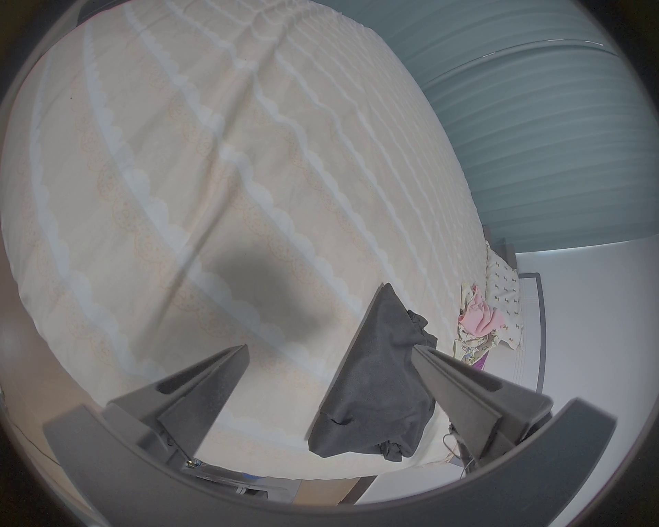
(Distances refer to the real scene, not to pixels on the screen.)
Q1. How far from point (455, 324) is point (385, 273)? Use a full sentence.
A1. The vector from point (385, 273) to point (455, 324) has a length of 15.2 in.

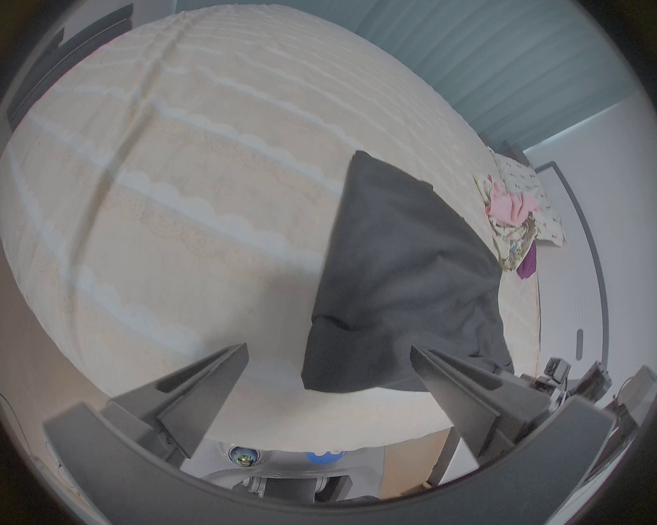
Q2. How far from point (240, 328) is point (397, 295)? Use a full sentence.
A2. The vector from point (397, 295) to point (240, 328) has a length of 4.5 in.

